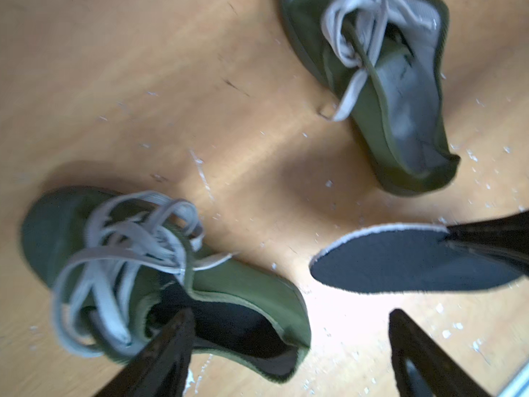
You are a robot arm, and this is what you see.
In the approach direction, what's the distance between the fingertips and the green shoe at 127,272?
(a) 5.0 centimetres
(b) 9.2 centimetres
a

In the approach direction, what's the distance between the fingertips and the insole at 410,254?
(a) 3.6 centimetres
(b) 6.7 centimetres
b

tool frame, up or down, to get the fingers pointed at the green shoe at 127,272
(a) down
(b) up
a

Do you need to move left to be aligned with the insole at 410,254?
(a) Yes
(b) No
b

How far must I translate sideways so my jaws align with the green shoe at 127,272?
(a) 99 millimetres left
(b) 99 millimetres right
a

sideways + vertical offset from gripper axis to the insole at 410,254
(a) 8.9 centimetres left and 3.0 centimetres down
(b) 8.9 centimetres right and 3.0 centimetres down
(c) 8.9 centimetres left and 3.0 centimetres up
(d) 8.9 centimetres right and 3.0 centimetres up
b

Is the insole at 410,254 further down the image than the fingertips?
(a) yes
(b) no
b

